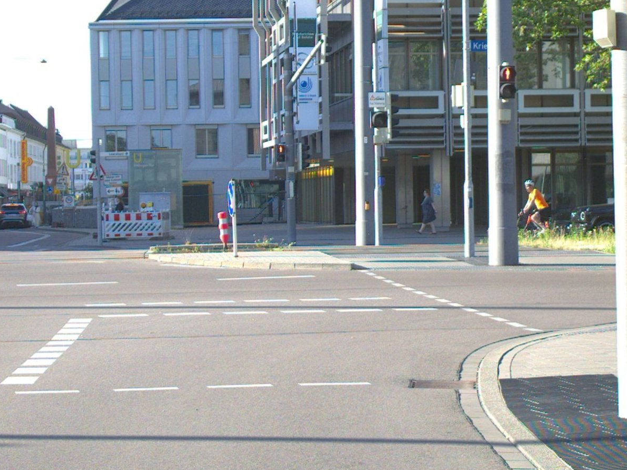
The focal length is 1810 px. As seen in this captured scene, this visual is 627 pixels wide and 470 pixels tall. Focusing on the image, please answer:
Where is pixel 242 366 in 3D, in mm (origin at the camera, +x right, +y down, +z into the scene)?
(-583, 1074, 14864)

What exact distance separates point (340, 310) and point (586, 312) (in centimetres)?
288

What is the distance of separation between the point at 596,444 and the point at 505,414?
1.50 m

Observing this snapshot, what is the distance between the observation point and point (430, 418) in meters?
11.8

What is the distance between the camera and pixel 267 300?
22.9m

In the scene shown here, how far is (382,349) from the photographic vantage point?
16386 millimetres

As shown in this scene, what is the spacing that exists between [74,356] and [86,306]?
6.23 meters

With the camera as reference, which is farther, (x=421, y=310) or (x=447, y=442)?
(x=421, y=310)

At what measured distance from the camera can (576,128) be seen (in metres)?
66.8

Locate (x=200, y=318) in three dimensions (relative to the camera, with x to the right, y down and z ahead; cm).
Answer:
(-127, 93, 2030)

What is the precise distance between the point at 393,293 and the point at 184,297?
9.19 feet

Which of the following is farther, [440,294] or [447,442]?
[440,294]

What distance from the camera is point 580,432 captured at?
1107 centimetres

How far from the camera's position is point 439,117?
65.8 m

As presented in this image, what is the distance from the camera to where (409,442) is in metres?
10.8

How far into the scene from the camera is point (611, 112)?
67550 mm

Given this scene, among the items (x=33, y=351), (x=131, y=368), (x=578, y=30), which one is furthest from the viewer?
(x=578, y=30)

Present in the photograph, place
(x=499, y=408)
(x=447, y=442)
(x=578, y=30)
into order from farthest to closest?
(x=578, y=30) > (x=499, y=408) > (x=447, y=442)

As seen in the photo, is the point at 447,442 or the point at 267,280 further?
the point at 267,280

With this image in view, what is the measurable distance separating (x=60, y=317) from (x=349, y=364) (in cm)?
628

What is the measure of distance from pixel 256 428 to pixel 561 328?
8.21 meters

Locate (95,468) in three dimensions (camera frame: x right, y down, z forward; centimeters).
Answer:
(-116, 124, 964)

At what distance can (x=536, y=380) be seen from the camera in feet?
45.6
